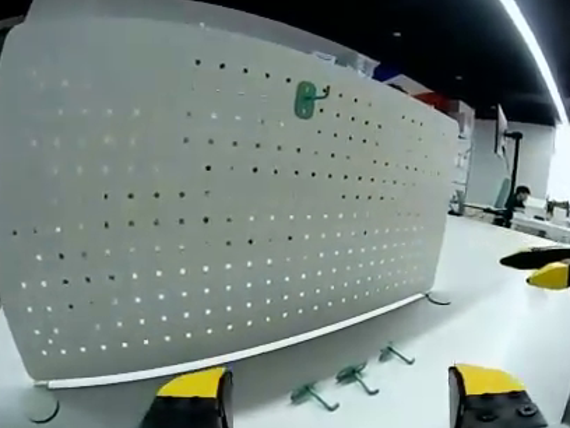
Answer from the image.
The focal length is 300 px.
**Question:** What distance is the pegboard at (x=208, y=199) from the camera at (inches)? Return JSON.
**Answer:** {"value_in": 11.5}

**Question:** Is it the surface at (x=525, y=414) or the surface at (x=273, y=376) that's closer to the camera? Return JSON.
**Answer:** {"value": "surface at (x=525, y=414)"}

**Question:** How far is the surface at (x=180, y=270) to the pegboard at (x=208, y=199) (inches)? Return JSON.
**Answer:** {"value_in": 3.1}

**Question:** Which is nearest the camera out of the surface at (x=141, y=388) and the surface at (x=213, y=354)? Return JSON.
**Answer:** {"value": "surface at (x=141, y=388)"}

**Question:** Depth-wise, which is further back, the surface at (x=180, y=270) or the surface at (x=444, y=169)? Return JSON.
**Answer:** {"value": "surface at (x=444, y=169)"}

